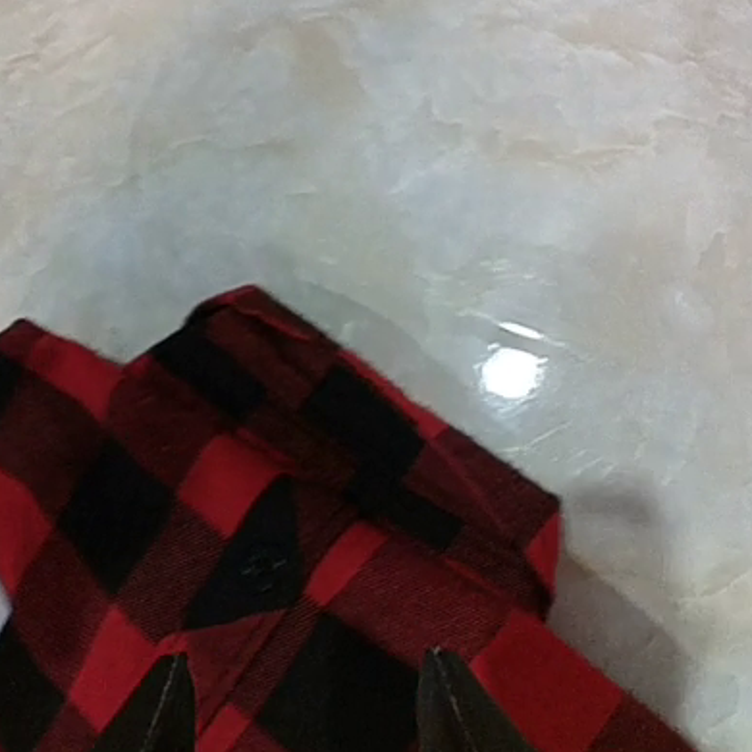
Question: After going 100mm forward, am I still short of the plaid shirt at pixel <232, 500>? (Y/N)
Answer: N

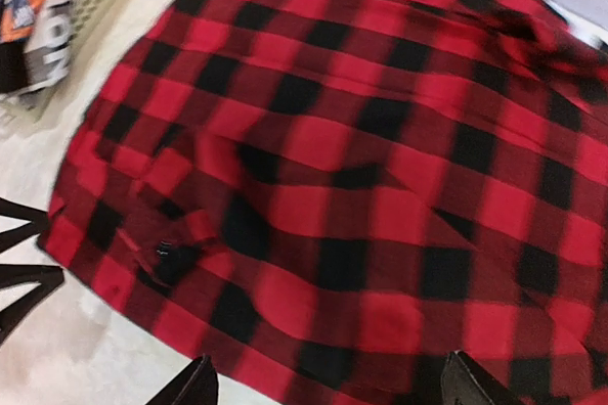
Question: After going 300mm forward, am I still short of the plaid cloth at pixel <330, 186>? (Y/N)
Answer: N

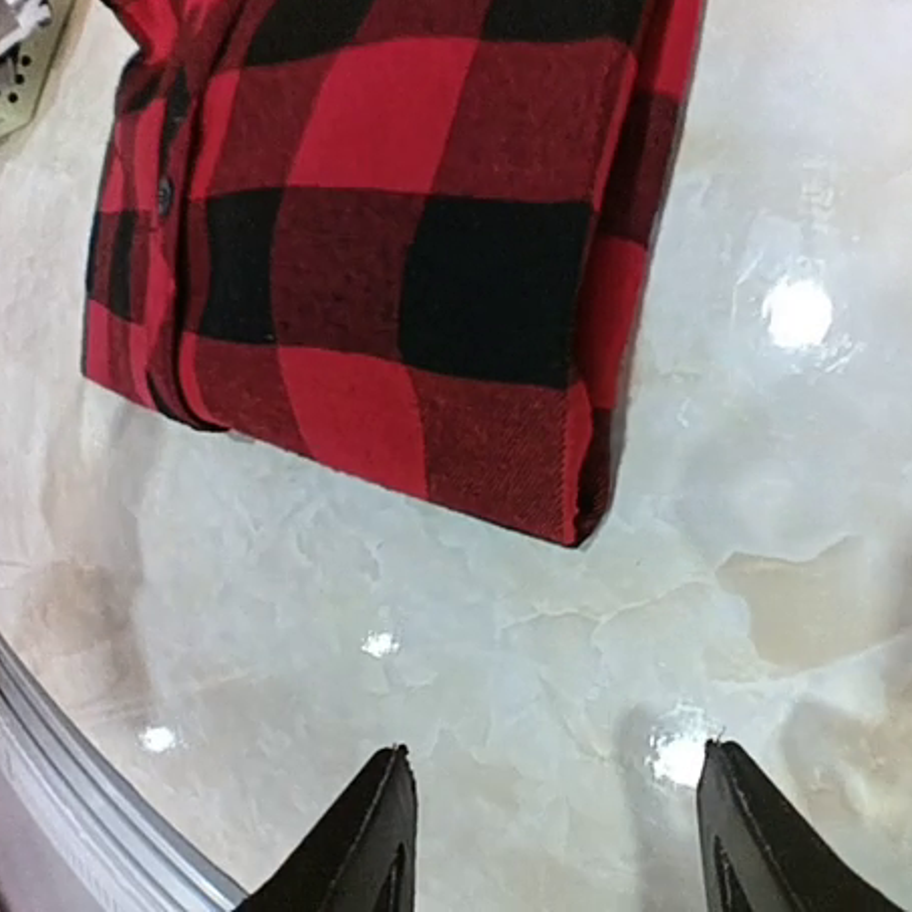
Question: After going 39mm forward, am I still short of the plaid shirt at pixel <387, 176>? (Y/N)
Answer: Y

